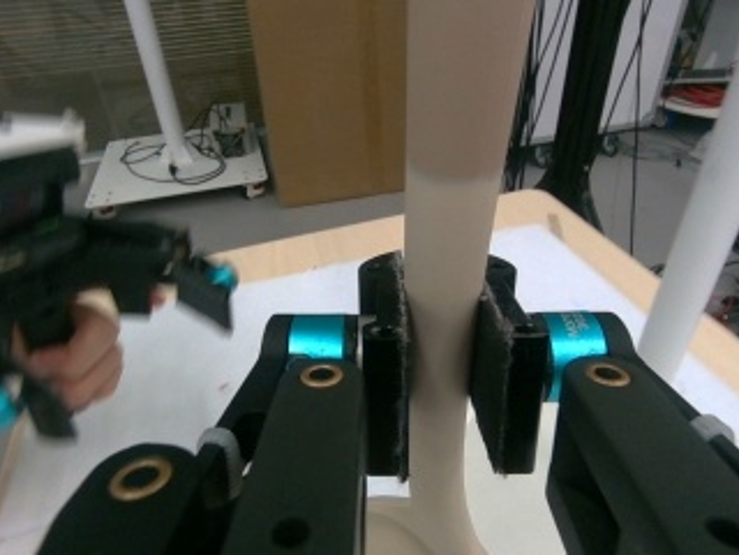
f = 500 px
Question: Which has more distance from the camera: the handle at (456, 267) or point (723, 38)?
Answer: point (723, 38)

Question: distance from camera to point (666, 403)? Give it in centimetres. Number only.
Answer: 6.2

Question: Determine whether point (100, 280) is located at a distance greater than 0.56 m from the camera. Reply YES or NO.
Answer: NO

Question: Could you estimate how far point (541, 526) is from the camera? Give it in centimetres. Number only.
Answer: 28.0

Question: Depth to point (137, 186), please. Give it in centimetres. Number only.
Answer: 200.6

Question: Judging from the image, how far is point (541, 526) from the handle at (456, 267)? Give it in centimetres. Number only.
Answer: 25.8

